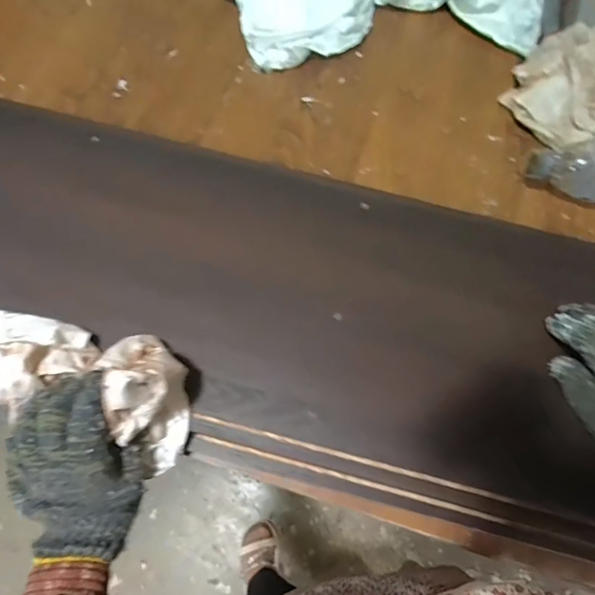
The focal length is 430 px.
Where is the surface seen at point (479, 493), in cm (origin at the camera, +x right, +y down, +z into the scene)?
(14.9, 16.1, 33.2)

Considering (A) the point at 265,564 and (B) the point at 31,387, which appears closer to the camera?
(B) the point at 31,387

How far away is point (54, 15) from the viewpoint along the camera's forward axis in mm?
607

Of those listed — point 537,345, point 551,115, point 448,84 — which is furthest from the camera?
point 448,84

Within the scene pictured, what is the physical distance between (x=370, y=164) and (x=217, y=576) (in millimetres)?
1061

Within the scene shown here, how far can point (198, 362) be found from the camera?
0.381 metres

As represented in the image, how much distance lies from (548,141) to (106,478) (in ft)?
1.859

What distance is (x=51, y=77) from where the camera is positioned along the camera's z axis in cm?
55.8

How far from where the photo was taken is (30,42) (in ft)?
1.921

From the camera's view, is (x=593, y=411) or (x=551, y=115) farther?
(x=551, y=115)

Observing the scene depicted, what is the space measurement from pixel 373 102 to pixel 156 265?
1.093 ft

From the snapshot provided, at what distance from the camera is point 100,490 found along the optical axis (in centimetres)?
30.1

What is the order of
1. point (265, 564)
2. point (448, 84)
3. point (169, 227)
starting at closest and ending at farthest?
point (169, 227), point (448, 84), point (265, 564)

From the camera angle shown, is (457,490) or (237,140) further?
(237,140)

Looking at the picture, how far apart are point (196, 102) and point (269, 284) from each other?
10.34 inches

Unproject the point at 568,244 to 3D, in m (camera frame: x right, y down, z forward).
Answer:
(0.275, -0.052, 0.429)

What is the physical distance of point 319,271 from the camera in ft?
1.467

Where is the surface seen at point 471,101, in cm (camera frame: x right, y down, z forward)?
(21.5, -23.9, 54.3)

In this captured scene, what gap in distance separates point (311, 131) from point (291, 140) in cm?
2.9

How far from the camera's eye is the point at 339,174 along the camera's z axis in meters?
0.499

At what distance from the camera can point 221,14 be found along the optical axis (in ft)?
1.980

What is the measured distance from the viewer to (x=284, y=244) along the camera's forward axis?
17.60 inches

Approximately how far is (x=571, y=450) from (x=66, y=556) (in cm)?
43.1
